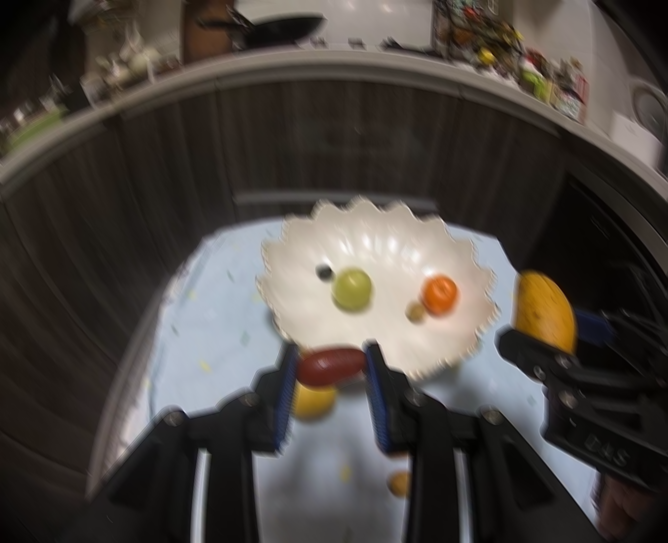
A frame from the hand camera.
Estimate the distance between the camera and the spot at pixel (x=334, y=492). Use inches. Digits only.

6.8

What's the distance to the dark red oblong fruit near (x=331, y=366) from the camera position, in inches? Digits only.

4.2

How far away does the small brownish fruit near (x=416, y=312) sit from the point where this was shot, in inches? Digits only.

11.6

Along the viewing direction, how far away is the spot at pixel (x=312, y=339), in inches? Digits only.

10.7

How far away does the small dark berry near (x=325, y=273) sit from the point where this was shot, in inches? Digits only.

13.5

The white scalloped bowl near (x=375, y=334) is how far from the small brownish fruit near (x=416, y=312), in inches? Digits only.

2.2

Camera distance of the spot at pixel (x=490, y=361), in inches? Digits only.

10.4

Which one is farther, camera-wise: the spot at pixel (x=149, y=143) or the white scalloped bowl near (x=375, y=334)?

spot at pixel (x=149, y=143)

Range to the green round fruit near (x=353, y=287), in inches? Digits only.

11.5

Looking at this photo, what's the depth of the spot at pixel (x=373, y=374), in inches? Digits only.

3.6

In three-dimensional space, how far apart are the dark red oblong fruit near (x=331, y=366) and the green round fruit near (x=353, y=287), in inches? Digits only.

7.5

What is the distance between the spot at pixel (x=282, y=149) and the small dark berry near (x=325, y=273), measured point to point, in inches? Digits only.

16.2

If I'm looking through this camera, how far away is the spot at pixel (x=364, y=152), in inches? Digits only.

22.6

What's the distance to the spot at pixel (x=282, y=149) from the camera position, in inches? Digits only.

22.6

